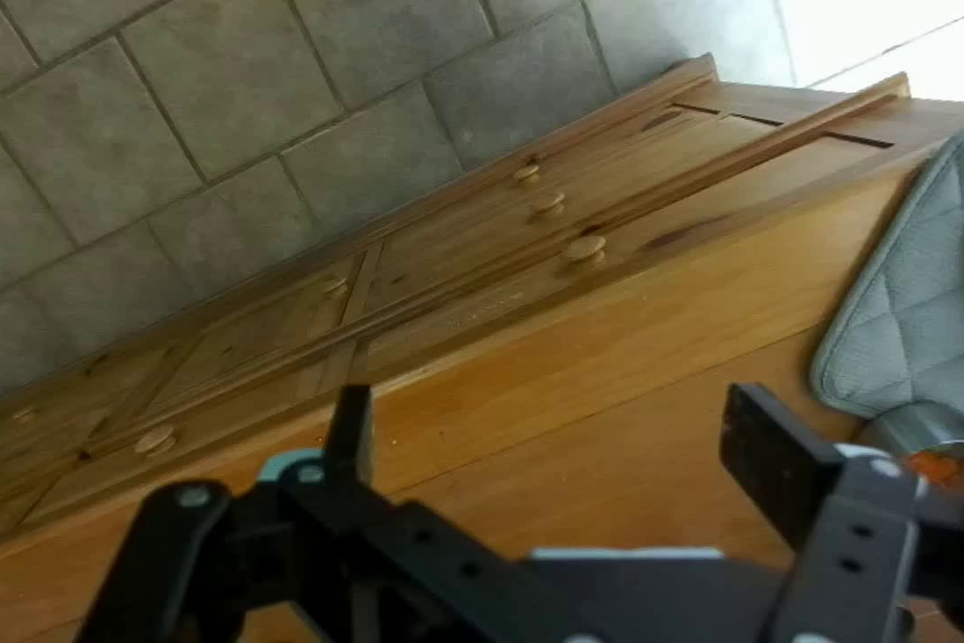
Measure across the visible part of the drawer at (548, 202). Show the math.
Actual size: about 52.2 cm
Edge pixels: (375, 275), (748, 120)
Apparent size = sqrt((748 - 375)^2 + (275 - 120)^2) = 404 px
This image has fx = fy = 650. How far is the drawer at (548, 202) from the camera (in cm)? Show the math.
Distance from the camera = focal length * actual size / apparent size = 650 * 52.2 / 404 = 84.0 cm
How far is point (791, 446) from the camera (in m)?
0.131
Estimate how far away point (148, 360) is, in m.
1.188
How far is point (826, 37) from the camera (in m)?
1.168
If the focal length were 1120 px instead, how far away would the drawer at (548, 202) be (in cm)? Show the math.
Distance from the camera = focal length * actual size / apparent size = 1120 * 52.2 / 404 = 144.7 cm
